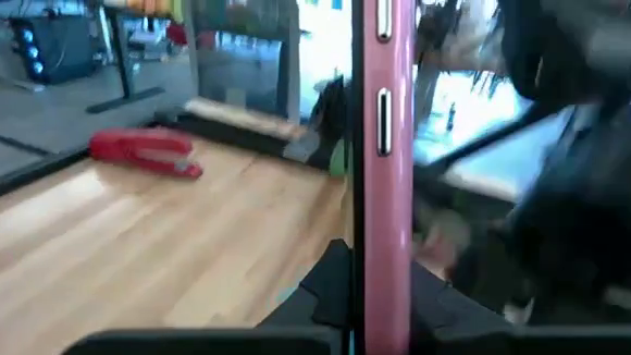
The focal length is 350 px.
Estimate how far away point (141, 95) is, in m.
3.236
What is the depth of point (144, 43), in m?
3.878
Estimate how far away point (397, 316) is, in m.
0.065
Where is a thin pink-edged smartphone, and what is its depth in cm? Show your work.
Position in the image: (382, 17)
Opposite edges: (354, 195), (412, 196)
Size in the image = sqrt((412 - 354)^2 + (196 - 195)^2) = 58 px
True size ≈ 1.1 cm
Distance from the camera = focal length * true size / size in the image = 350 * 1.1 / 58 = 6.6 cm
